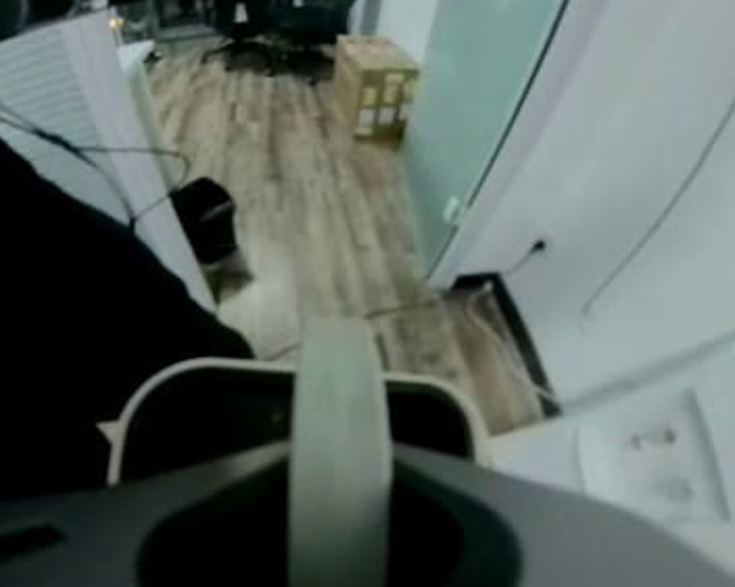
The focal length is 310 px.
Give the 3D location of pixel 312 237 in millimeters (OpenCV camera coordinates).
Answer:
(-226, -234, 1268)

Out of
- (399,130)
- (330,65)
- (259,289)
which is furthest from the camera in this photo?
(330,65)

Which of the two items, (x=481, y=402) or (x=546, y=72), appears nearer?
(x=546, y=72)

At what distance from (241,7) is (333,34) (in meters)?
0.731

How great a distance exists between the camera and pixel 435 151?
1158 mm

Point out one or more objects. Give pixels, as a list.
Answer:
- handle (343, 418)

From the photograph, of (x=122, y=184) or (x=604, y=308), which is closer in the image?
(x=122, y=184)

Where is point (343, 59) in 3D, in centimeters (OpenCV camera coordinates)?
(-11.8, -143.3, 165.8)

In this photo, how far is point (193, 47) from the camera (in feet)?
7.988

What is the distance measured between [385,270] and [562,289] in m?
0.633

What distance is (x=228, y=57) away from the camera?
85.21 inches

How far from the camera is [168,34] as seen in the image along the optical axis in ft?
8.469

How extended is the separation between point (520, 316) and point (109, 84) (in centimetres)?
133.8

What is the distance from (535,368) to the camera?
104.7 cm

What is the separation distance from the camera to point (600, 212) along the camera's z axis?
30.03 inches

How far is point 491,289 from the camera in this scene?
49.65 inches

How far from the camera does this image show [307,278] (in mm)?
1159

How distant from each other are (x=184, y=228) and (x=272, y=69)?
77.88 inches
